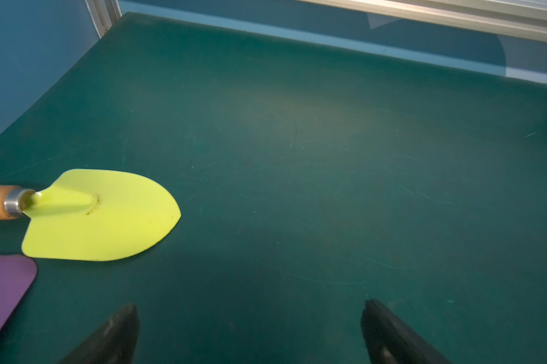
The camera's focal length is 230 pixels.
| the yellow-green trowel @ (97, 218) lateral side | Left. |
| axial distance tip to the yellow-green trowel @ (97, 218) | 8.3 cm. |
